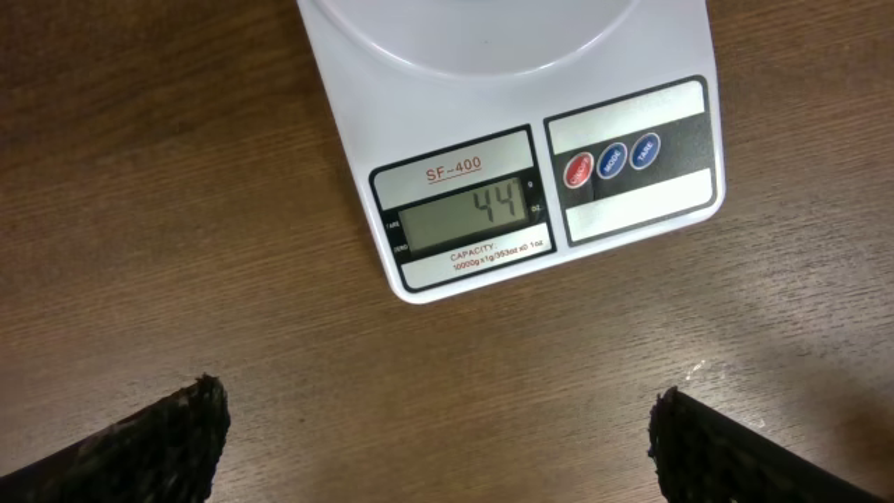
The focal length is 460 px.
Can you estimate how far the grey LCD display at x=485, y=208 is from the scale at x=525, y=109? 4.3 centimeters
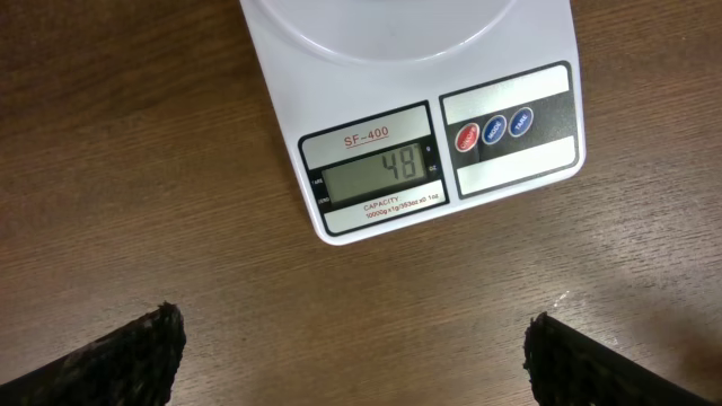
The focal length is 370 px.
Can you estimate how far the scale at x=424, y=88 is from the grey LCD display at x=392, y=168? 4.3 centimeters
